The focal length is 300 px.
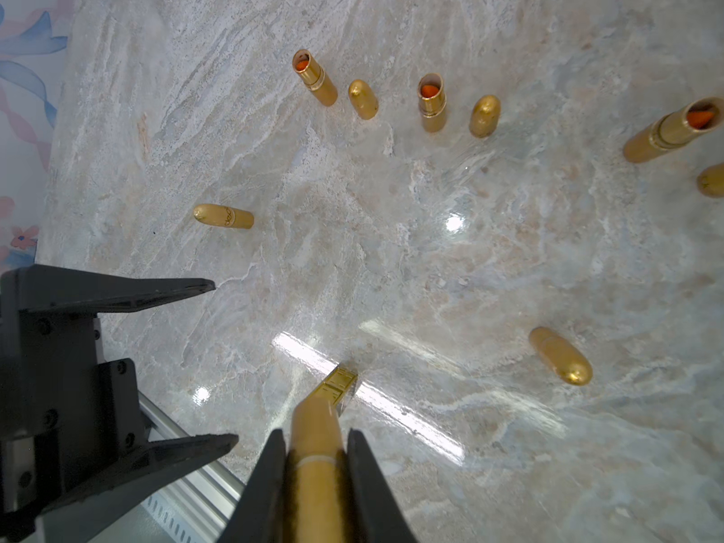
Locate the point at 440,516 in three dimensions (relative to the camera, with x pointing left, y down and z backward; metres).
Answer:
(-0.068, 0.203, -0.281)

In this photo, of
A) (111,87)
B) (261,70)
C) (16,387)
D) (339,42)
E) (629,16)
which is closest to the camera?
(16,387)

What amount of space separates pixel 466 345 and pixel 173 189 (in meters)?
0.360

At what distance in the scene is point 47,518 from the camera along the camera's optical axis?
0.104 metres

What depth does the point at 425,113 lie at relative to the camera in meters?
0.230

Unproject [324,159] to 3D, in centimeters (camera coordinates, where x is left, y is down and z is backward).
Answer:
(3.8, -10.1, -29.2)

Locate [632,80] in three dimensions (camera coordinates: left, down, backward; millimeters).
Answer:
(-180, -120, -232)

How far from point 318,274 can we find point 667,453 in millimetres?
282

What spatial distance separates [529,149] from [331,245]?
0.173m

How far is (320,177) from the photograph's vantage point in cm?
29.4

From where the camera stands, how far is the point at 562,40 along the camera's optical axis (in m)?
0.241

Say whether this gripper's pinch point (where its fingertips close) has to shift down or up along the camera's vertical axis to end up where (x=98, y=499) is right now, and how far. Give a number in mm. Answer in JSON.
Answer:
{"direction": "down", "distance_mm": 38}

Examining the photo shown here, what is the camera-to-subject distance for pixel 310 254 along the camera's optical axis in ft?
0.987

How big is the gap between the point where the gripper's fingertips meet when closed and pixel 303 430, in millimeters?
12

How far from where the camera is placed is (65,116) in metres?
0.395

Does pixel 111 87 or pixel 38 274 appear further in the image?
pixel 111 87

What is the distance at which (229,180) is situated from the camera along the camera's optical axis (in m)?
0.322

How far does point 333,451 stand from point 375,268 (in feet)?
0.696

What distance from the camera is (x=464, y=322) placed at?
26.7 centimetres

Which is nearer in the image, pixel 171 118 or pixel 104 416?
pixel 104 416

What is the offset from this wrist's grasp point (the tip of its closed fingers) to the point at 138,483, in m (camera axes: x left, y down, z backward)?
(0.084, 0.035, -0.025)

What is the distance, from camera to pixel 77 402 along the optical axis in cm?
13.7

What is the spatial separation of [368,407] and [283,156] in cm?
24.6

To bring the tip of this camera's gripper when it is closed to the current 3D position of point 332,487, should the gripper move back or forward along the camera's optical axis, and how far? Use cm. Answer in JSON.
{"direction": "back", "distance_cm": 2.5}

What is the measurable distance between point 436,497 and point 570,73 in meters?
0.332

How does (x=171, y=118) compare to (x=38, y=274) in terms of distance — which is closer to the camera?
(x=38, y=274)

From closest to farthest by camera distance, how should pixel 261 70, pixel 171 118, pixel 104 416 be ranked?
1. pixel 104 416
2. pixel 261 70
3. pixel 171 118
